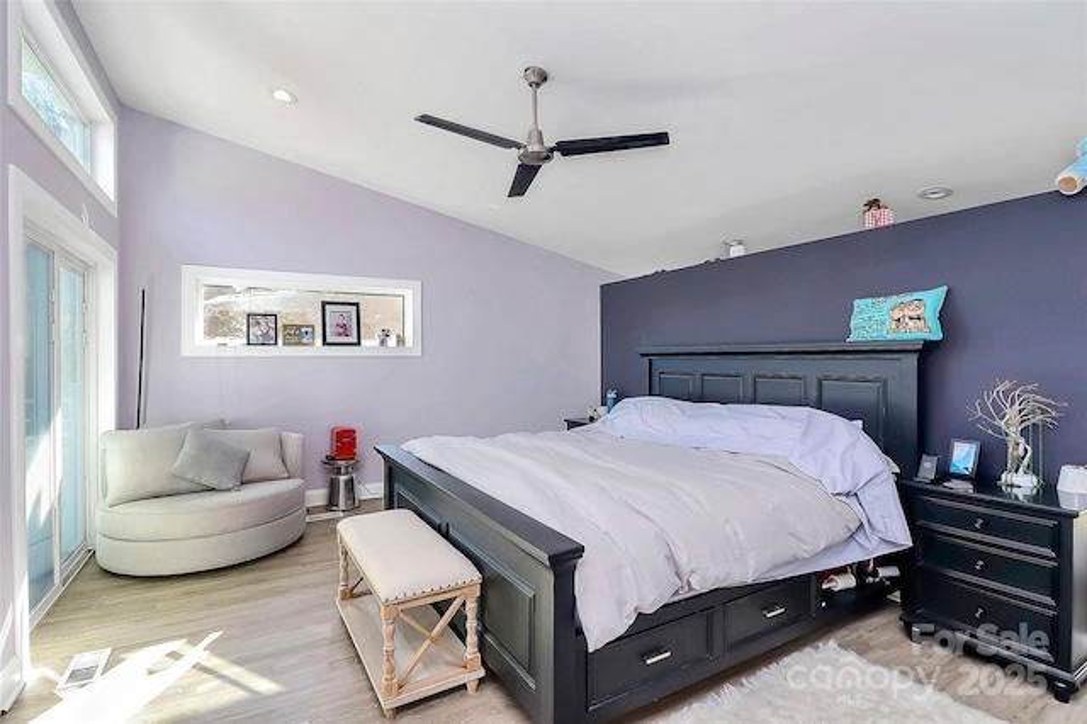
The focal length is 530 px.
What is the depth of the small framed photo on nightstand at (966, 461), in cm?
267.0
